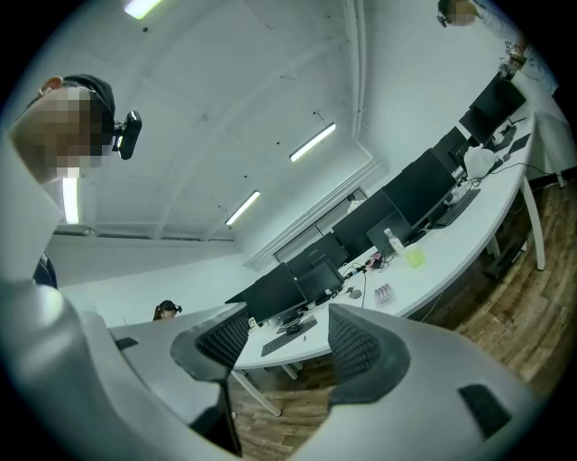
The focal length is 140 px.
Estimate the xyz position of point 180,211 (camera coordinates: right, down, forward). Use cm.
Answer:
(-247.8, -58.2, 260.5)

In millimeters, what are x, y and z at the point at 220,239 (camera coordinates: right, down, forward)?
(-2251, 116, 4185)

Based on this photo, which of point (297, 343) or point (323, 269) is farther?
point (323, 269)

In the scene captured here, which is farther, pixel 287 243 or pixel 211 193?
pixel 287 243

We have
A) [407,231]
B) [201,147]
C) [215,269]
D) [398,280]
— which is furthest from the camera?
[215,269]

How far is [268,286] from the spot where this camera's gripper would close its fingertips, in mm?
962

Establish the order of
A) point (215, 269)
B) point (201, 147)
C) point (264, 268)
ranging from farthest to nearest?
point (264, 268), point (215, 269), point (201, 147)

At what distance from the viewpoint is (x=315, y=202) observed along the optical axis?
351.7 centimetres

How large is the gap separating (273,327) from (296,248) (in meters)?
3.158

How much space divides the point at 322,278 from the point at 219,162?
269.8 centimetres

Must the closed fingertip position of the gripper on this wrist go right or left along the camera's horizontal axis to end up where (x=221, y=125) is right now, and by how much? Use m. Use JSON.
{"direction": "left", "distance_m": 1.024}

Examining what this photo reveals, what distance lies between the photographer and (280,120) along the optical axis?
83.65 inches

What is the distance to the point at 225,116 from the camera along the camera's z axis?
1.523 m

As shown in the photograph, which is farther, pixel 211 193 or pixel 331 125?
pixel 211 193

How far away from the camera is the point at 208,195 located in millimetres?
2779

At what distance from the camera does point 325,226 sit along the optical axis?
3839mm

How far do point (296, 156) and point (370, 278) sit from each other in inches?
100.62

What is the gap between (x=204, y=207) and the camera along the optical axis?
296.4cm

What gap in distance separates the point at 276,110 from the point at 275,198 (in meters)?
2.320

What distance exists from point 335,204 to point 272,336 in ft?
11.315

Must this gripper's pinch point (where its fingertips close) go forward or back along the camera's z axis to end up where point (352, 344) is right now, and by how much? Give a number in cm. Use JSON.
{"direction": "back", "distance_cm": 3.8}

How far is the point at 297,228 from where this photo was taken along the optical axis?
3.728m

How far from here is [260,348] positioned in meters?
0.790

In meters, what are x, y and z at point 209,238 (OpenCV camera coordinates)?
(-2.330, 0.050, 3.659)

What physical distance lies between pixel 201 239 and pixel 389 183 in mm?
4318

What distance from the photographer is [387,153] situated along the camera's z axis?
2.559 metres

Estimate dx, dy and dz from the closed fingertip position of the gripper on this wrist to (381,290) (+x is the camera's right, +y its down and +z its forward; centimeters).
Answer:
(45.2, 20.6, 44.5)
